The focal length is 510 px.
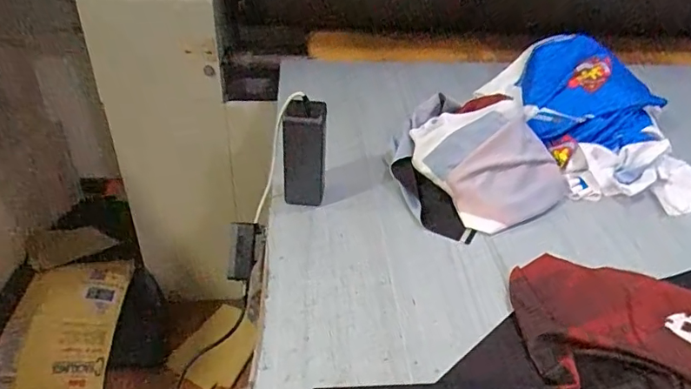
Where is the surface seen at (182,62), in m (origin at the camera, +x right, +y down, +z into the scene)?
(-0.376, -0.306, 1.184)

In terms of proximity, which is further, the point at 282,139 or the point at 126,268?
the point at 126,268

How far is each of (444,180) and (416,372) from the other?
286 mm

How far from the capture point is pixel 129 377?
1.276 m

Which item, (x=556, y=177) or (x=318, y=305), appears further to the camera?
(x=556, y=177)

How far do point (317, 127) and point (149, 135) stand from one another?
1084mm

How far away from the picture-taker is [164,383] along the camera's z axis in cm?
127.2

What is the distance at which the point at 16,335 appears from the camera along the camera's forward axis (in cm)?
128.1

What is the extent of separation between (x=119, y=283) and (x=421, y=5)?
1076 millimetres

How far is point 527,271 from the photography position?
58.9cm

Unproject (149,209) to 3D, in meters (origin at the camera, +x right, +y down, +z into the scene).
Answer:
(-0.688, 0.051, 1.809)

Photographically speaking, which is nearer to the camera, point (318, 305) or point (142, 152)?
point (318, 305)

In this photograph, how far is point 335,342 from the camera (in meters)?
0.503

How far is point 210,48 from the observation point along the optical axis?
109.7cm

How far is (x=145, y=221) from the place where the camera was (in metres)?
1.848

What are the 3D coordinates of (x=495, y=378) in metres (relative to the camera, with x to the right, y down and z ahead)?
(0.139, 0.170, 0.470)

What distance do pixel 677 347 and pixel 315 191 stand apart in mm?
440

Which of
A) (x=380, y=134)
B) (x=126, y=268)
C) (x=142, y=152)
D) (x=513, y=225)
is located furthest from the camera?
(x=142, y=152)

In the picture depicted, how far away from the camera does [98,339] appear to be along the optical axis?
1.306 meters

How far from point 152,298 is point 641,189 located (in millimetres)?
1254

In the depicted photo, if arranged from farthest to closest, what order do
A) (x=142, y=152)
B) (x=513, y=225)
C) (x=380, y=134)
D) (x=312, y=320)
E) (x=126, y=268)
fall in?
(x=142, y=152) → (x=126, y=268) → (x=380, y=134) → (x=513, y=225) → (x=312, y=320)

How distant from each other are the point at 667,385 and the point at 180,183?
4.938ft

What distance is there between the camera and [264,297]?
55.1 centimetres
